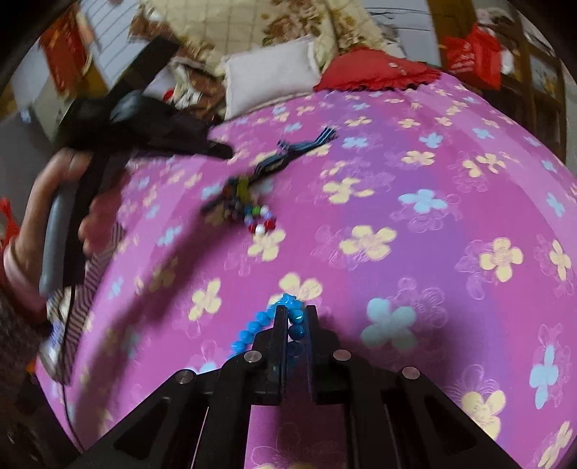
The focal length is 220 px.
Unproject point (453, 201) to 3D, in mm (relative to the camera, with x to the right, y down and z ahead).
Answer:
(154, -52, 164)

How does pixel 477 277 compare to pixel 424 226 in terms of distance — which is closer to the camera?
pixel 477 277

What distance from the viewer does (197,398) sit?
6.0 cm

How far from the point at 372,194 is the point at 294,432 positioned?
0.207 meters

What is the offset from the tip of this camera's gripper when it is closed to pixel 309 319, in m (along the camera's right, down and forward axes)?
(0.008, -0.005, -0.022)

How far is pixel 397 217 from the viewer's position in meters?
0.176

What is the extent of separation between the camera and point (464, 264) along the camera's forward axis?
0.129 m

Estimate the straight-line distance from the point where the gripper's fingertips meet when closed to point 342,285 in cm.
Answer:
4.8

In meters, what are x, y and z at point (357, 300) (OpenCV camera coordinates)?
(0.046, 0.030, 0.145)

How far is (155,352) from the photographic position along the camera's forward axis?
16.9cm

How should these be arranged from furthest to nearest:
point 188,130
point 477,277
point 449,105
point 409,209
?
point 449,105 > point 409,209 > point 188,130 > point 477,277

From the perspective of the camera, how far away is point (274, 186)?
0.262m

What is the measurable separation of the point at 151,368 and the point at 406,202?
0.285 metres

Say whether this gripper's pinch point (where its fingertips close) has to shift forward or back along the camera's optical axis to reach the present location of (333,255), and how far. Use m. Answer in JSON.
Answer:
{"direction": "forward", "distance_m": 0.045}

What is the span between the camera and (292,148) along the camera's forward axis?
0.948 feet

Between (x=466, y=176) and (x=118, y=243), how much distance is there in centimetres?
55.5

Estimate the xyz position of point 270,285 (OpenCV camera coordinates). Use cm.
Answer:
(-1.6, 2.4, 17.6)

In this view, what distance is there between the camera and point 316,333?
95 millimetres

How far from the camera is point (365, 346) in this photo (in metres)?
0.124

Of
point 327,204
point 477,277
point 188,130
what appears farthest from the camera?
point 327,204

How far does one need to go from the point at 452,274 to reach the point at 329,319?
0.316ft

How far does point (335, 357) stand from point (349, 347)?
0.188 feet

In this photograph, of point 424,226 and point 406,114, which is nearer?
point 424,226

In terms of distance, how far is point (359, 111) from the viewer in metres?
0.353

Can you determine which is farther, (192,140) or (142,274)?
(142,274)

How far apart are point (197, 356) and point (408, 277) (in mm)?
172

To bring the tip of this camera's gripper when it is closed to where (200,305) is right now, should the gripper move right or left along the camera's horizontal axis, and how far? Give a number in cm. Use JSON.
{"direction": "left", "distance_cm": 8.2}
